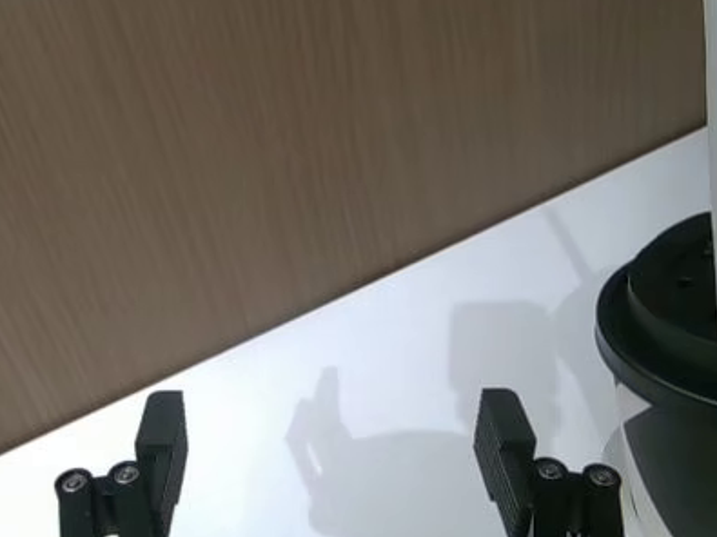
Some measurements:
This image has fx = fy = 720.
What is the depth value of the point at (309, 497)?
It's 0.311 m away.
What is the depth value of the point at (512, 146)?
It's 0.473 m away.
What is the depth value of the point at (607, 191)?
It's 0.503 m away.
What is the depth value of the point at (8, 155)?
It's 0.315 m away.
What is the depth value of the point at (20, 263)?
It's 0.336 m away.
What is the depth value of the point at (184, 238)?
It's 0.376 m away.
